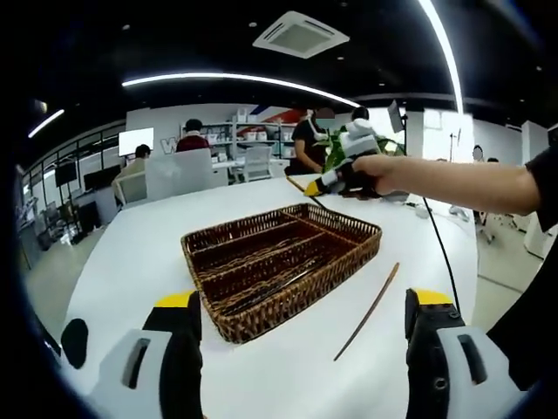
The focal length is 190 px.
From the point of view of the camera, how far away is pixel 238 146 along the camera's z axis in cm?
404.9

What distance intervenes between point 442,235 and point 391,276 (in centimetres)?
29.8

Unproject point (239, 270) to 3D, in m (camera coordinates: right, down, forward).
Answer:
(-0.081, 0.081, 0.251)

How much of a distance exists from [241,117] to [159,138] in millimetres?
2101

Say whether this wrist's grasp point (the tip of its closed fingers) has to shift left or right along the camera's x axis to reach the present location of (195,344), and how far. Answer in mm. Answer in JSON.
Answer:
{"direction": "left", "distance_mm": 47}

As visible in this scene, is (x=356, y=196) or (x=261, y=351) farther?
(x=356, y=196)

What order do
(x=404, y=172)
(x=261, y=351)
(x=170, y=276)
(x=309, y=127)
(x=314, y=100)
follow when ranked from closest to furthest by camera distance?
(x=261, y=351) < (x=404, y=172) < (x=170, y=276) < (x=309, y=127) < (x=314, y=100)

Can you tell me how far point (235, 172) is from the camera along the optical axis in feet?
9.739

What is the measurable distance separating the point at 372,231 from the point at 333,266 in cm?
17.2

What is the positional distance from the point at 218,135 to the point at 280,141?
151.2cm

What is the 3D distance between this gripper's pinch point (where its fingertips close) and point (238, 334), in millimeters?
112

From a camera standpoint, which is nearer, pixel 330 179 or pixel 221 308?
pixel 221 308

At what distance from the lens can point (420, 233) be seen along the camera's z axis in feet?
1.426

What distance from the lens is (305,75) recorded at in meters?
2.913

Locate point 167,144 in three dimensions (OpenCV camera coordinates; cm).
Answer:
(-306.2, -168.1, 341.7)

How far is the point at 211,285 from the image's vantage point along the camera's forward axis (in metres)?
0.226

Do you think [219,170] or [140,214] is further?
[219,170]

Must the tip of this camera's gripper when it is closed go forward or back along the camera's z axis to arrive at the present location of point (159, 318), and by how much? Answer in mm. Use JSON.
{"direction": "back", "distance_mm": 65}

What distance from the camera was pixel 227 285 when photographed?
0.795ft

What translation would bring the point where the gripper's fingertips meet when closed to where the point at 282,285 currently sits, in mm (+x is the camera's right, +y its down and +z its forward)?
(-18, 60, 147)

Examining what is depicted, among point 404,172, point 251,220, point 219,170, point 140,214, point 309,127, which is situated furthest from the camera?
point 219,170

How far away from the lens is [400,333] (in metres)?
0.175

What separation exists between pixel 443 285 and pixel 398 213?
1.285 feet

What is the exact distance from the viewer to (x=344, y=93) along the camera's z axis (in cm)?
390.8

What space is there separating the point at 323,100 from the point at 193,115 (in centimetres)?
342.0

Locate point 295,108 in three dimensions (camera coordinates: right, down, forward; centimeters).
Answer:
(-0.1, -293.5, 452.8)

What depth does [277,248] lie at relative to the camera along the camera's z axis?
0.379 m
